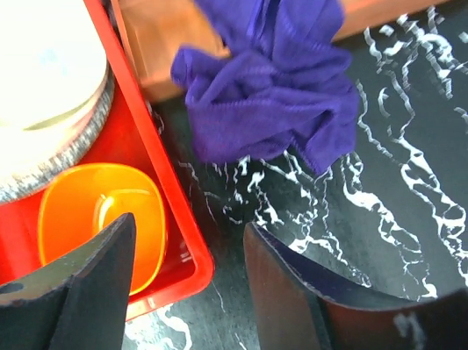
How far do I need to slide sideways to line up with the brown tray at pixel (158, 17)? Answer in a sentence.
My estimate is 32 mm left.
Determine whether the bowl at pixel (90, 195) is positioned to the right of the gripper in the frame.
nope
The bowl at pixel (90, 195) is how far from the camera? Answer in a sentence.
It's about 336 mm away.
